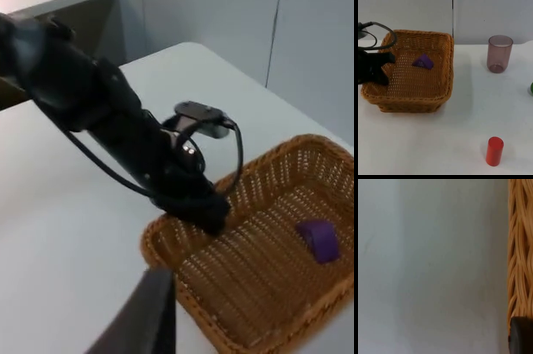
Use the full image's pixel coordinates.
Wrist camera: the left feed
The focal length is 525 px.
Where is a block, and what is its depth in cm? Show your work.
Position in the image: (318, 240)
Opposite edges: (311, 219), (332, 261)
Size in pixels = √((332 - 311)² + (261 - 219)²) = 47 px
Physical size ≈ 5.9 cm
Distance from the camera = focal length × physical size / size in pixels = 525 × 5.9 / 47 = 65.9 cm
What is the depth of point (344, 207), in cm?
72.0
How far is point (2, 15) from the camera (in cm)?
41.7
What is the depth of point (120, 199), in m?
0.755
